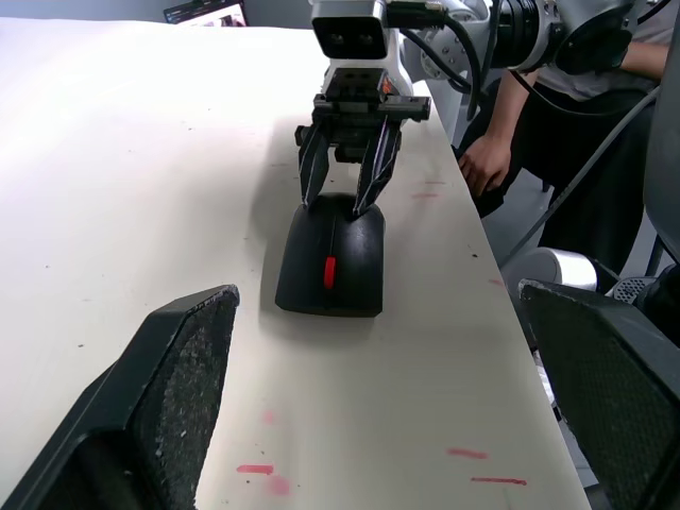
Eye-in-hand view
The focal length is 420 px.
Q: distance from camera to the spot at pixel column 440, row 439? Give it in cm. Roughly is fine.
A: About 18 cm.
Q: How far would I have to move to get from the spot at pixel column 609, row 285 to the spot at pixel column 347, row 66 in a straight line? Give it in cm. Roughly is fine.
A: My estimate is 36 cm.
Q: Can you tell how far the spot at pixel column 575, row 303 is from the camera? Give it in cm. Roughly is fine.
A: About 8 cm from the camera.
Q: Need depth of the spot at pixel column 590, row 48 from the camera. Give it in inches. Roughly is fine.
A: 12 in or so.
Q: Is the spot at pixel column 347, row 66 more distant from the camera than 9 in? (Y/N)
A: Y
